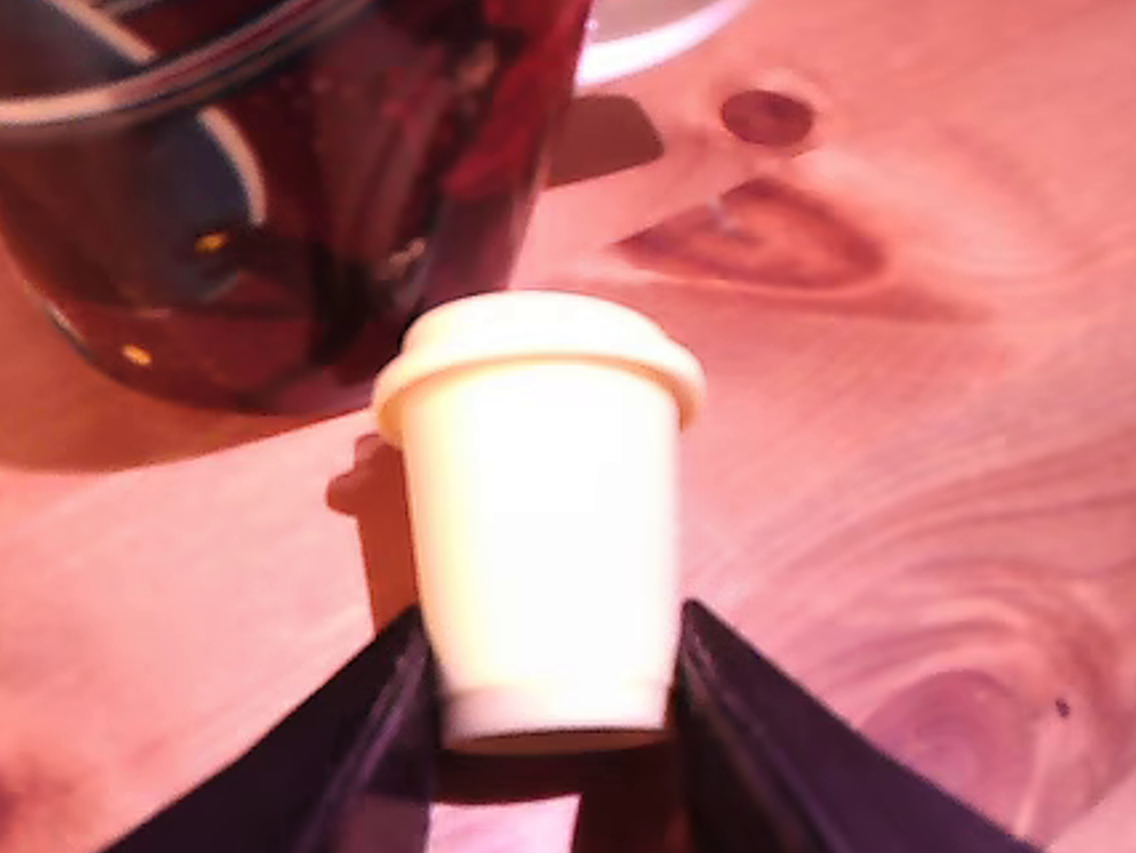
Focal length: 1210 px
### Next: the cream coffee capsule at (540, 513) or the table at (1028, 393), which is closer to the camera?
cream coffee capsule

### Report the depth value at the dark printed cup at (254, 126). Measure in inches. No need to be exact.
4

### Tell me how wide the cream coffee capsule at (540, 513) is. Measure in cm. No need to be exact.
3

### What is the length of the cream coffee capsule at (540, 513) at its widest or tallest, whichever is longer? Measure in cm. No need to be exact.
4

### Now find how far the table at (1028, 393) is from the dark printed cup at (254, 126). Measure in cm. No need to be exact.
11

